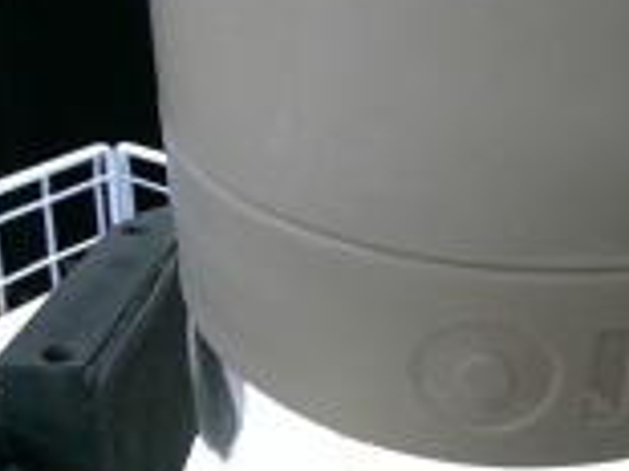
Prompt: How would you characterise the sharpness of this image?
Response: Soft and slightly blurry.

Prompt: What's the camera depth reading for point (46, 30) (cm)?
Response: About 143.2 cm.

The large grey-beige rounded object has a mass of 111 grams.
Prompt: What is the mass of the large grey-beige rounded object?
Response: The large grey-beige rounded object has a mass of 111 grams.

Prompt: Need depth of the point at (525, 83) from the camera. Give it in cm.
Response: That's 4.9 cm.

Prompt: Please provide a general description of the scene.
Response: A large, smooth, grey-beige rounded object with a curved seam and an embossed circular mark fills most of the view. To its left are a dark block-like part with holes in its top and a white, rail-like wire structure. The background is black at the upper left, and a bright white surface is visible below.

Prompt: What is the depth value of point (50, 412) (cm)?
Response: Maybe 7.4 cm.

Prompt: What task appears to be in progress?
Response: Unclear; possibly handling a rounded grey object.

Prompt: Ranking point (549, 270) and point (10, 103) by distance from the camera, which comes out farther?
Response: Point (10, 103) lies farther out.

